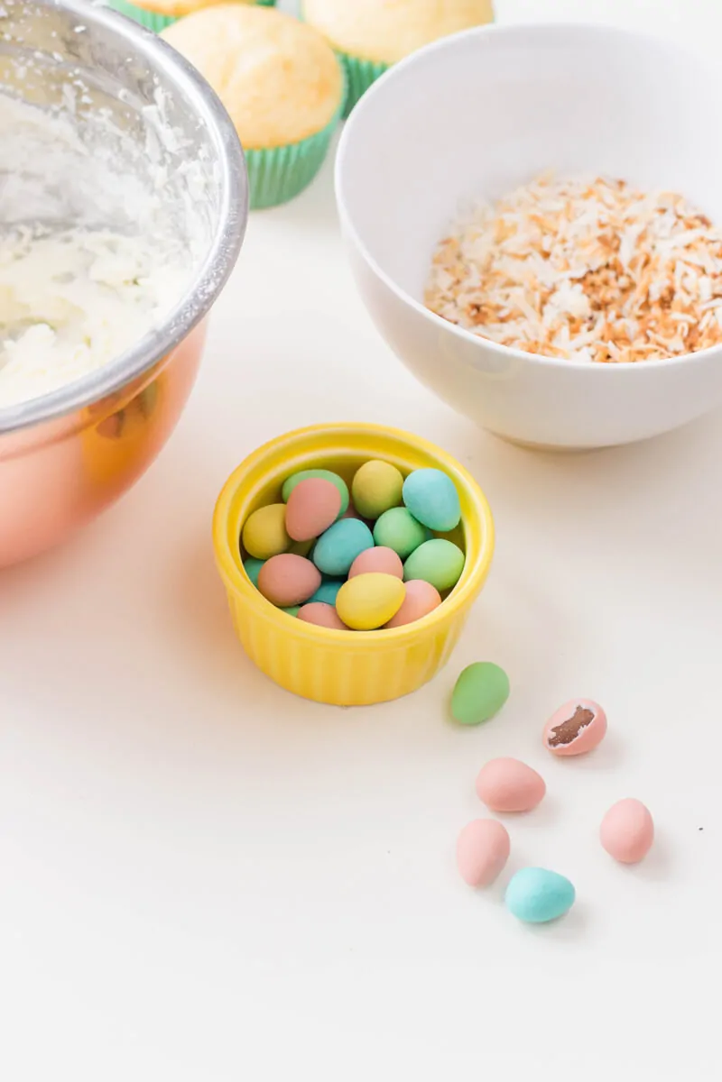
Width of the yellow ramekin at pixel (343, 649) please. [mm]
I'd put it at 90 mm.
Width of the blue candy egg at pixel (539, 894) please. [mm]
I'd put it at 16 mm.
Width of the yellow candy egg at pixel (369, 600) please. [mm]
I'd put it at 17 mm.
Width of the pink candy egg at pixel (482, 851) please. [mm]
I'd put it at 16 mm.
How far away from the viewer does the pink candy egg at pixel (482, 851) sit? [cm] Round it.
The depth is 55 cm.
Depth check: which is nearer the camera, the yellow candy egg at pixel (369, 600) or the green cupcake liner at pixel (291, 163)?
Should be the yellow candy egg.
